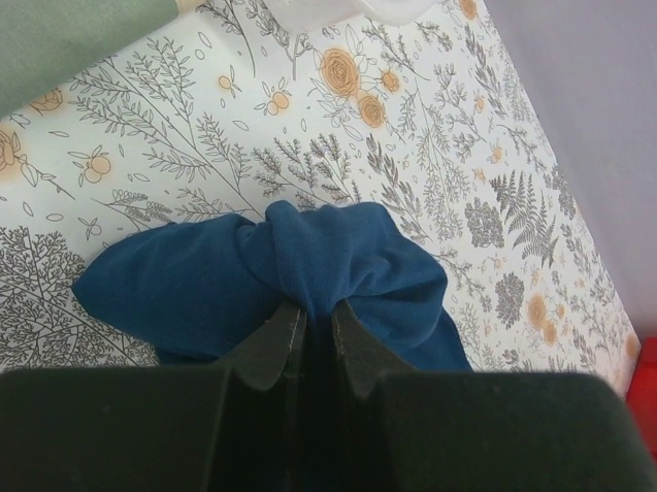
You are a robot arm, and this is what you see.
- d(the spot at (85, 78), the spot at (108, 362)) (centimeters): 15.8
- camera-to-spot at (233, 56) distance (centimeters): 27.3
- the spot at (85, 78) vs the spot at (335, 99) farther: spot at (335, 99)
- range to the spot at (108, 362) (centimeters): 21.9
